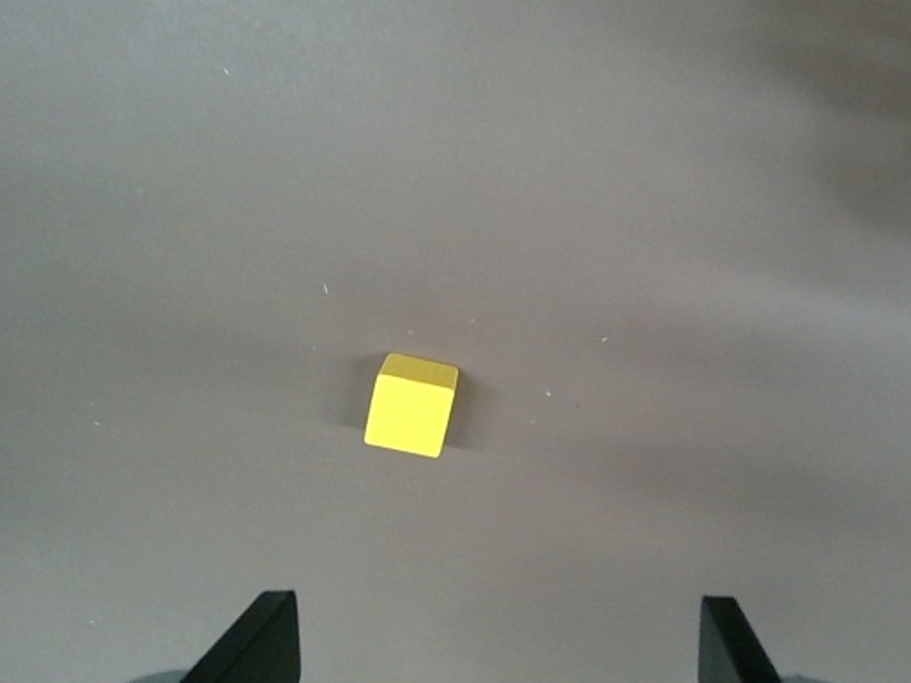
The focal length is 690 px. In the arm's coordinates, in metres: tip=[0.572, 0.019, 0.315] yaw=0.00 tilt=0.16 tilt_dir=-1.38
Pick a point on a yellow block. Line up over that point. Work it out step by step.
Yellow block: at (414, 388)
Going straight down, the gripper lands at: (515, 325)
Offset right in the picture ≈ -0.064 m
Offset up in the picture ≈ -0.029 m
Picture right, in the arm's axes = (cos(yaw), sin(yaw)) = (cos(0.00), sin(0.00)) = (1.000, 0.000)
Picture up, in the arm's axes = (-sin(yaw), cos(yaw)) = (0.000, 1.000)
Move = offset right × picture right + offset up × picture up = -0.064 × (1.000, 0.000) + (-0.029) × (0.000, 1.000) = (-0.064, -0.029) m
Target = tip + move = (0.572, 0.019) + (-0.064, -0.029) = (0.508, -0.010) m
Length of the move = √((-0.064)² + (-0.029)²) = 0.070 m
Lined up already (within 0.02 m)? 0.070 ≥ 0.02, so no
